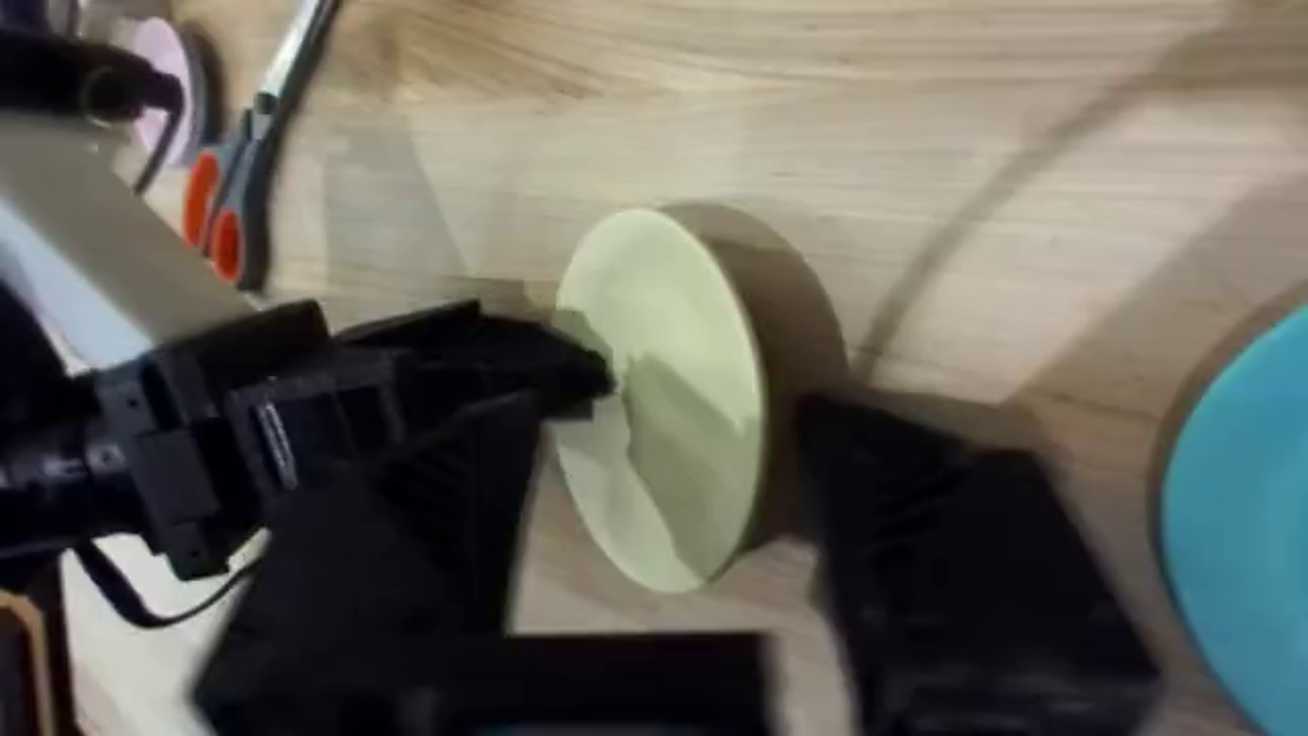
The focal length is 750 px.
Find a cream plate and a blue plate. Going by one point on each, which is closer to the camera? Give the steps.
Cream plate: pixel (661, 461), depth ≈ 22.9 cm
Blue plate: pixel (1233, 510), depth ≈ 15.3 cm
Depths: 15.3 < 22.9
Closer: blue plate
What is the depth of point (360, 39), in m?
0.329
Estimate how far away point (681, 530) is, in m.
0.220
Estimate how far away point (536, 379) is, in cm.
22.8
